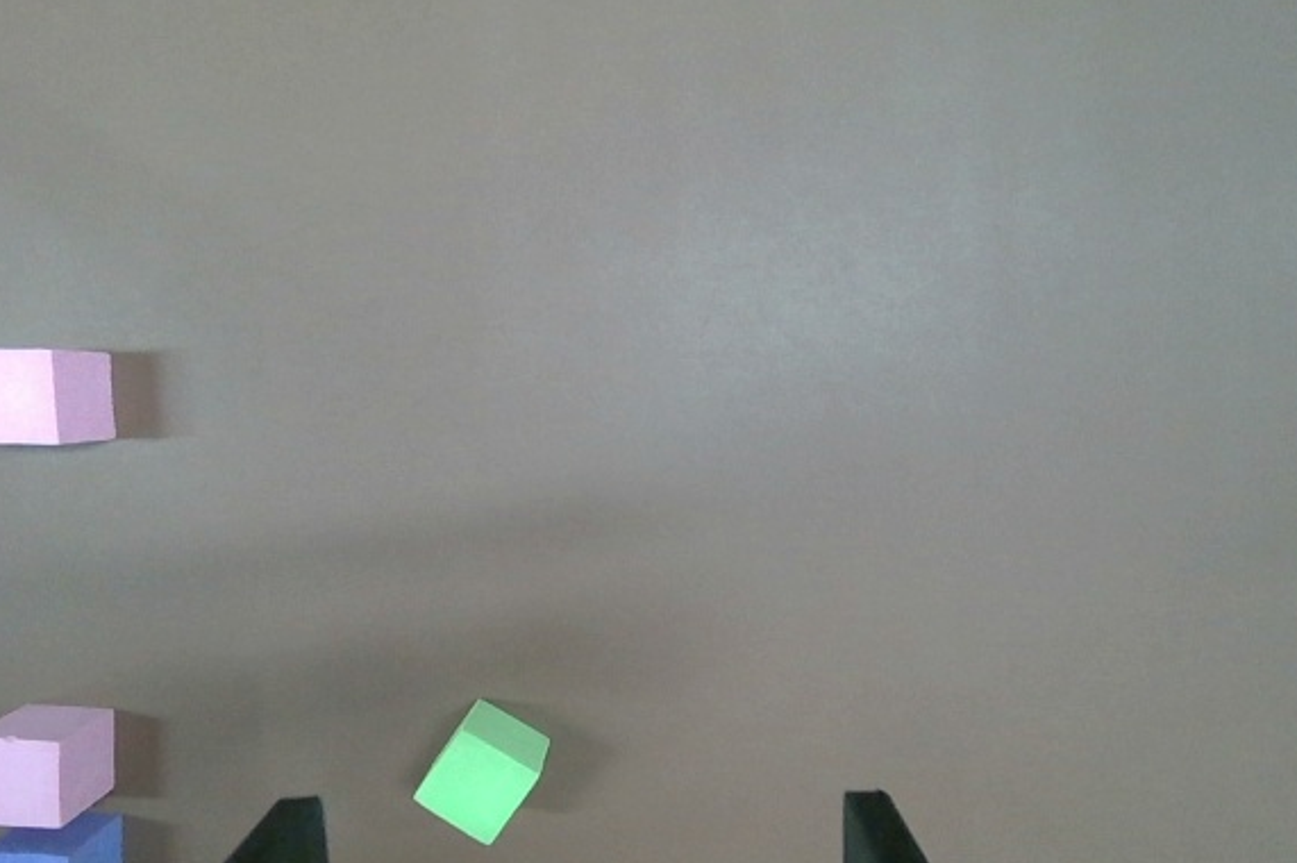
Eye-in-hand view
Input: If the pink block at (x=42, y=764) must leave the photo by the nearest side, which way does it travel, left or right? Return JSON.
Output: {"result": "left"}
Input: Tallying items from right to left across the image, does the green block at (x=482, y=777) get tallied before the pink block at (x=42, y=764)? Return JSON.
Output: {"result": "yes"}
